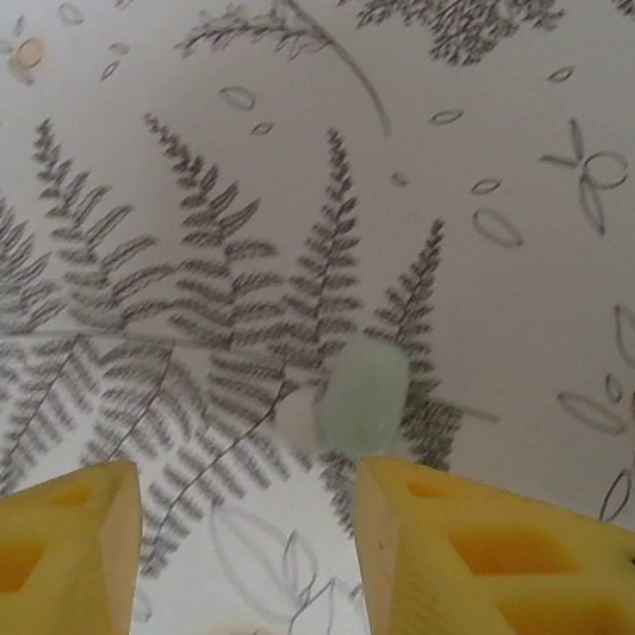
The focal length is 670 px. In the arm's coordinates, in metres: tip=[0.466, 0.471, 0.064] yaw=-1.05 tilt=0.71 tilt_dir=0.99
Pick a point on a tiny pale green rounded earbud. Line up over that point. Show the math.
Tiny pale green rounded earbud: at (367, 399)
Where the gripper would land: (320, 452)
Offset right in the image ≈ 0.011 m
Offset up in the image ≈ 0.010 m
Image right, in the arm's axes = (cos(yaw), sin(yaw)) = (cos(-1.05), sin(-1.05)) = (0.498, -0.867)
Image up, in the arm's axes = (-sin(yaw), cos(yaw)) = (0.867, 0.498)
Move = offset right × image right + offset up × image up = 0.011 × (0.498, -0.867) + 0.010 × (0.867, 0.498) = (0.014, -0.005) m
Target = tip + move = (0.466, 0.471) + (0.014, -0.005) = (0.480, 0.466) m
Distance to move = √(0.014² + (-0.005)²) = 0.015 m
Lined up before moving (within 0.02 m)? 0.015 < 0.02, so yes
